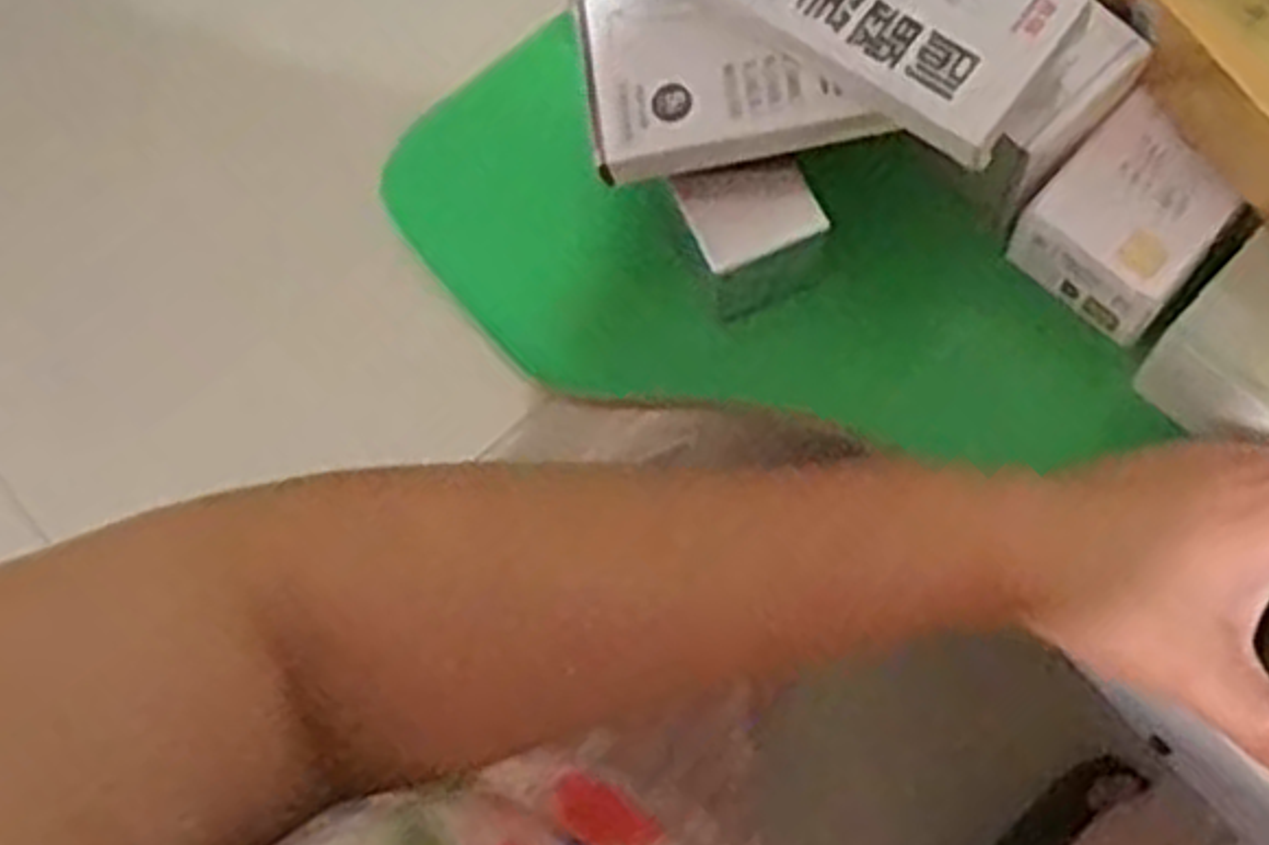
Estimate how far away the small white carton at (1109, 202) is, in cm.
50.2
